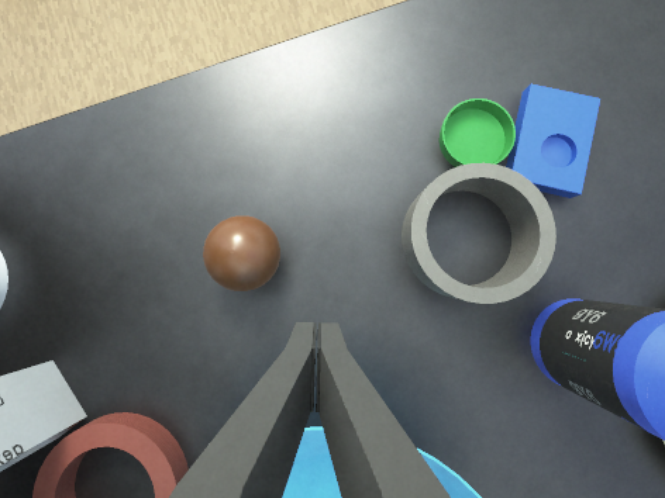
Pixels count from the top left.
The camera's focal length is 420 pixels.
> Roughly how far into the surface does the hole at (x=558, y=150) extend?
0.3 inches.
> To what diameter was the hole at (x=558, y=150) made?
1.0 inches.
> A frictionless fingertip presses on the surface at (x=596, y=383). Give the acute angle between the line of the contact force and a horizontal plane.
0 degrees.
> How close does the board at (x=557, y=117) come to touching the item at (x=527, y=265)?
0.3 inches.
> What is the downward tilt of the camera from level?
87 degrees.
